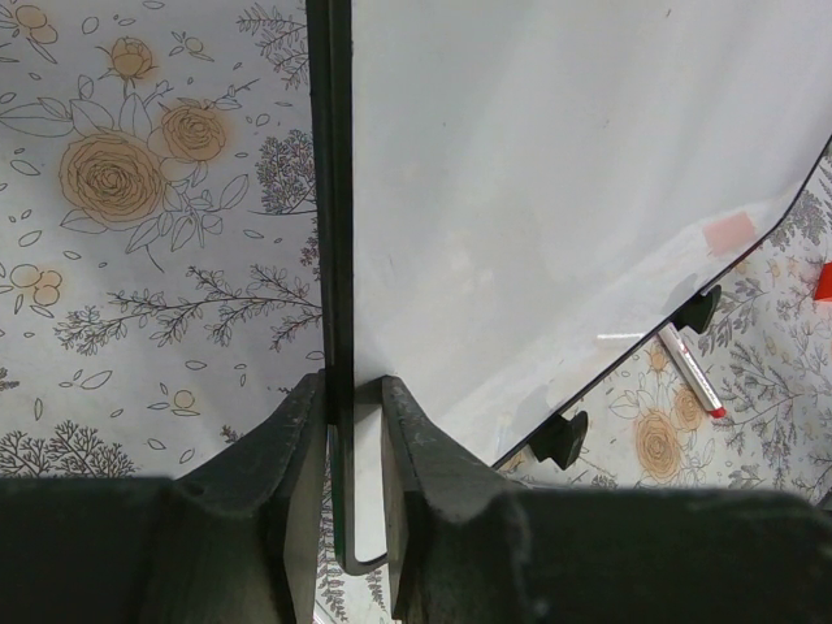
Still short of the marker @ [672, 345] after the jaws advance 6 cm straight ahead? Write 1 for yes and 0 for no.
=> 1
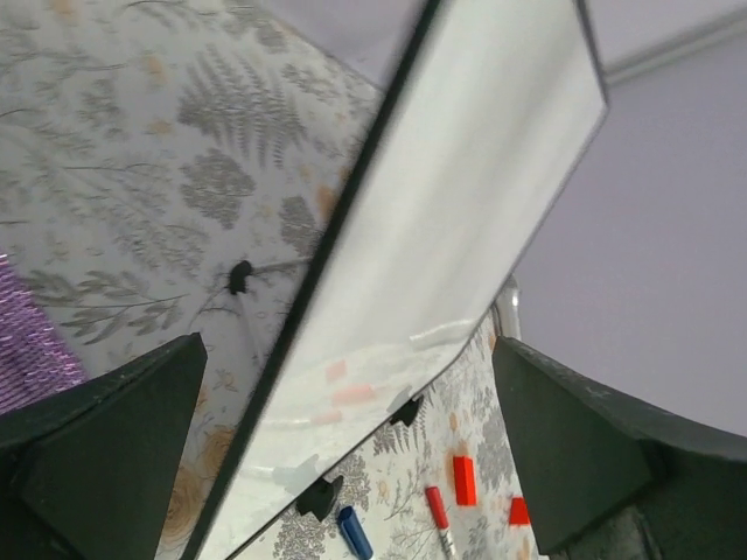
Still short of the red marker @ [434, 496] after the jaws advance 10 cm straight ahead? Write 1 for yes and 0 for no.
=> 0
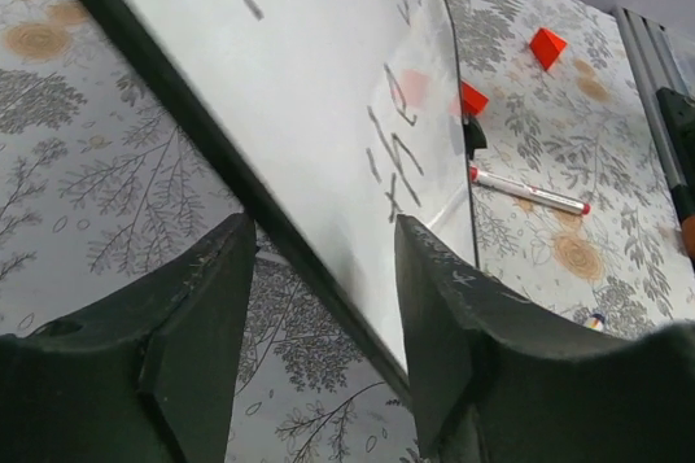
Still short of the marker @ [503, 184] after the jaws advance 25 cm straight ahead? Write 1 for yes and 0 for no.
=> 0
